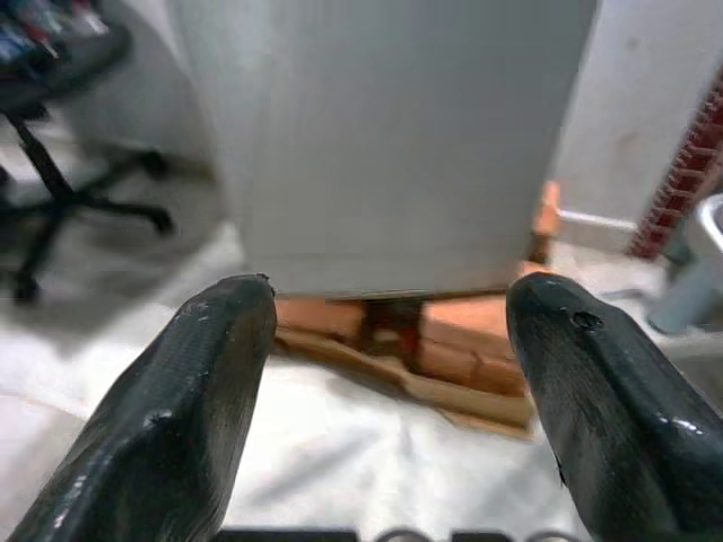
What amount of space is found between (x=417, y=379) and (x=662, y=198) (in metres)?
0.667

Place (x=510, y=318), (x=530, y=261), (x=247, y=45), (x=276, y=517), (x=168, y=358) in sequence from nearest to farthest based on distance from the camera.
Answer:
(x=168, y=358), (x=510, y=318), (x=247, y=45), (x=276, y=517), (x=530, y=261)

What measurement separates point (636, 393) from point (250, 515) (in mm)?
788

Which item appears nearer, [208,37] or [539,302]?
[539,302]

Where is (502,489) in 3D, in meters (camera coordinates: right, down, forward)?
(0.222, 0.354, 0.740)

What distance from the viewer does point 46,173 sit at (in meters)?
1.179

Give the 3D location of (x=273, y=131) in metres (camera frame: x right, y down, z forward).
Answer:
(-0.125, -0.191, 0.639)

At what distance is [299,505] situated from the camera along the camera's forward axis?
73.0cm

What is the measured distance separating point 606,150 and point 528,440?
2.039 feet

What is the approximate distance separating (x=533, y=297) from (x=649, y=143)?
3.455 ft

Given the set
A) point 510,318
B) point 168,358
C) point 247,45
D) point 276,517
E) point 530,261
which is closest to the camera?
point 168,358

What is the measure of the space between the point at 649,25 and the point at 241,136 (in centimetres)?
74.8

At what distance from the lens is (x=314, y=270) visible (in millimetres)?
815

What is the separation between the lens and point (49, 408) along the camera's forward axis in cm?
85.4

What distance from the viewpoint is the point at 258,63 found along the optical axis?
1.892ft

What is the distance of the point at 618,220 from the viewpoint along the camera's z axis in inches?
42.29

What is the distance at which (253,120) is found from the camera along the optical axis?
24.95 inches

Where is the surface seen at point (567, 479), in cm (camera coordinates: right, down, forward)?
(3.3, 3.4, 7.5)

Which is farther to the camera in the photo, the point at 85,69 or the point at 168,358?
the point at 85,69

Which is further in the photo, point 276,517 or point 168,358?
point 276,517

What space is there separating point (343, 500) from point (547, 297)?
2.456 feet

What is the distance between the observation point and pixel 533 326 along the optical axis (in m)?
0.089

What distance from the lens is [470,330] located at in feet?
2.463
